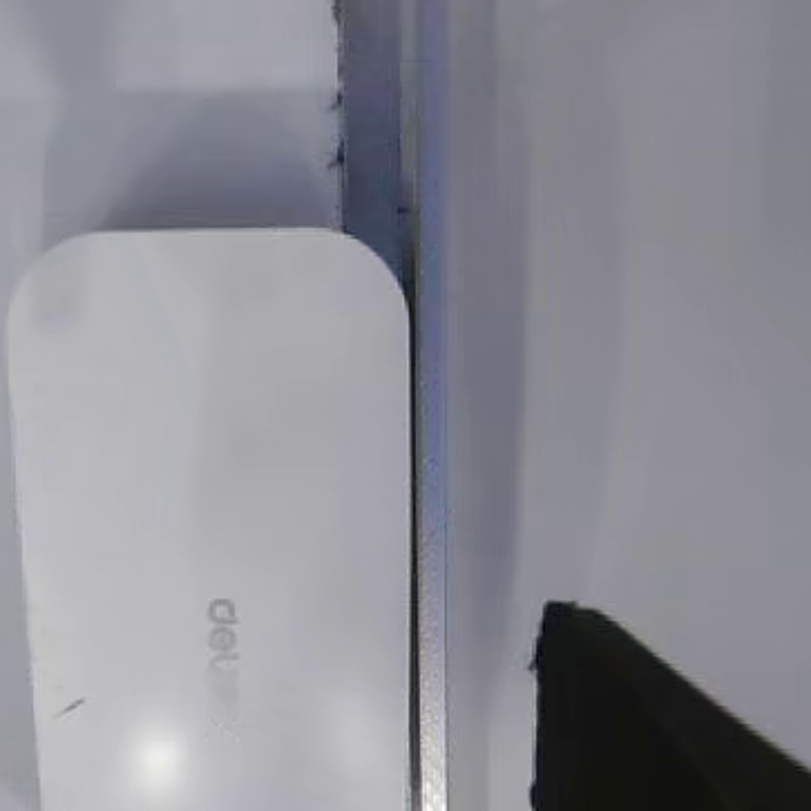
gap between jaw tips and the eraser seen at (211, 599)? Roughly 0.05 m.
